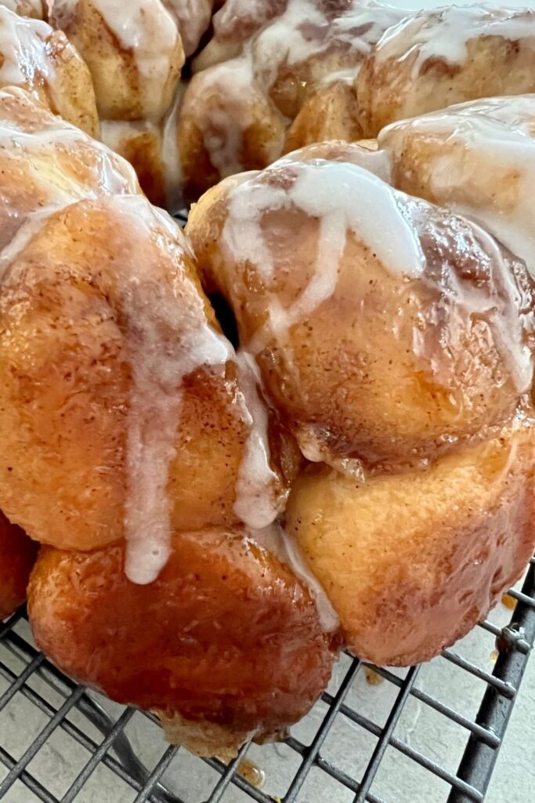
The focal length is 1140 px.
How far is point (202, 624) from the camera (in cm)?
18.1
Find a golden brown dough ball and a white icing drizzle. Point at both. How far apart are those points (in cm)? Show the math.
Golden brown dough ball: pixel (188, 636), depth ≈ 18.2 cm
White icing drizzle: pixel (157, 394), depth ≈ 17.0 cm
Difference across the image ≈ 3.9 cm
Depth difference = 18.2 - 17.0 = 1.2 cm
Distance = sqrt(difference across the image^2 + depth difference^2) = sqrt(3.9^2 + 1.2^2) = 4.1 cm
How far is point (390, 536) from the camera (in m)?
0.18
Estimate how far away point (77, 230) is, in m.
0.17
